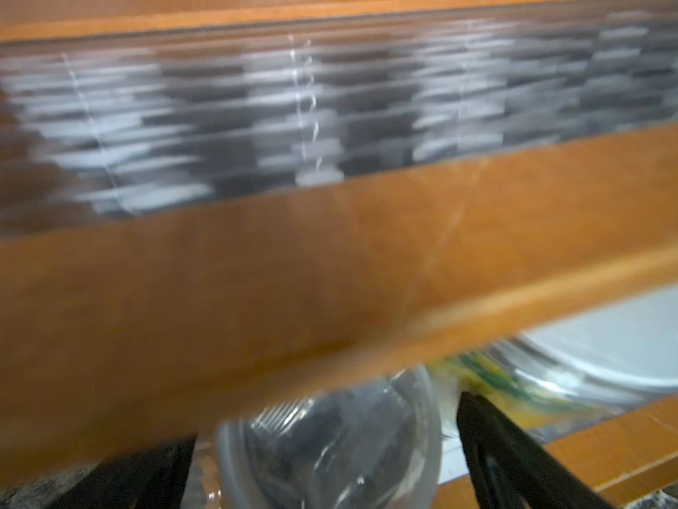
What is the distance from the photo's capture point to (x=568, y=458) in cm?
13.5

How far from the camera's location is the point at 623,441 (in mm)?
140

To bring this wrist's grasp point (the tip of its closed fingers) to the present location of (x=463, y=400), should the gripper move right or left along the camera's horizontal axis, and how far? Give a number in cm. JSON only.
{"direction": "right", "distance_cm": 4.4}

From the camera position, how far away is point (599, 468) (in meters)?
0.133

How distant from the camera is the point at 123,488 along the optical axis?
6.1 centimetres

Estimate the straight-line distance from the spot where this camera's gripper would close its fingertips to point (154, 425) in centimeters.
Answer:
5.5

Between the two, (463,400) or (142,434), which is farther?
(463,400)

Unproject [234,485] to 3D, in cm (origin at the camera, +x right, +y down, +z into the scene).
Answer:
(-2.8, 5.7, 7.5)

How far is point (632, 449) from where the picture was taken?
5.44 inches

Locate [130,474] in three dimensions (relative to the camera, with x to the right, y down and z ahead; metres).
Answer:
(-0.047, 0.046, 0.064)

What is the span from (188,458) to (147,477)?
0.020 meters

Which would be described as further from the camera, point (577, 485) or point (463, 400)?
point (463, 400)

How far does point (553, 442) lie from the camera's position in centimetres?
13.9

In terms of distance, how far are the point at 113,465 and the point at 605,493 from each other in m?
0.345

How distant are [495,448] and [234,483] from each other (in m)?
0.070

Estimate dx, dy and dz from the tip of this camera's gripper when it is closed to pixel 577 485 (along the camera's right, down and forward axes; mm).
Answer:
(53, -3, -34)

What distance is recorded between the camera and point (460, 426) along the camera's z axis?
3.90 inches

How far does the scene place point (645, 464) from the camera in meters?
0.135

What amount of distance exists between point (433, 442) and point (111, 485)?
0.079m

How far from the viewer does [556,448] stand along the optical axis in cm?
13.7

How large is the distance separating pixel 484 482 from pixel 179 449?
8.9cm

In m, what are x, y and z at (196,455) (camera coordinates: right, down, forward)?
(-0.068, 0.089, 0.135)

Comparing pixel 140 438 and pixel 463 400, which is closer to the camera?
pixel 140 438

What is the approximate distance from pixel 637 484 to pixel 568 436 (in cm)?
19.5
